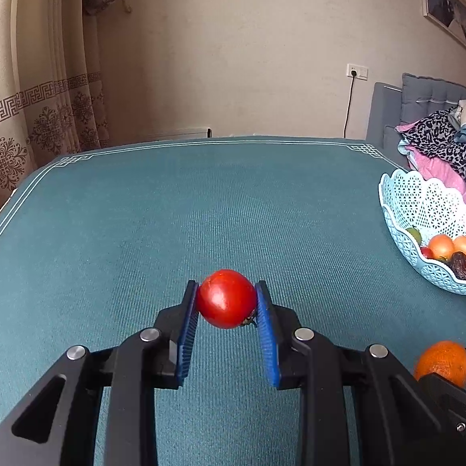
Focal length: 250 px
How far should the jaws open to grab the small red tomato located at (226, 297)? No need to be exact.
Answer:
Something like 3 centimetres.
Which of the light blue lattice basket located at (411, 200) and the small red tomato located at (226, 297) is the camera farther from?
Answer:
That would be the light blue lattice basket.
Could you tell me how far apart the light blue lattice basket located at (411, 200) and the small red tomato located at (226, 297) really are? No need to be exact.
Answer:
About 33 centimetres.
